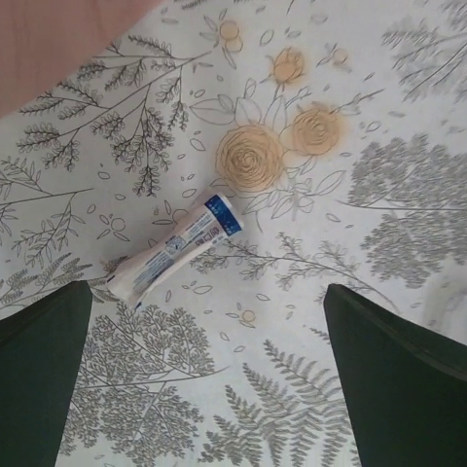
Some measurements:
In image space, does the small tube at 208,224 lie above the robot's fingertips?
Yes.
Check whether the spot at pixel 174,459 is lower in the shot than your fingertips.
Yes.
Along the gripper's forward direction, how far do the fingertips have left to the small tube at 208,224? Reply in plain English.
In the pointing direction, the distance still to close between the jaws and the small tube at 208,224 is 8 cm.
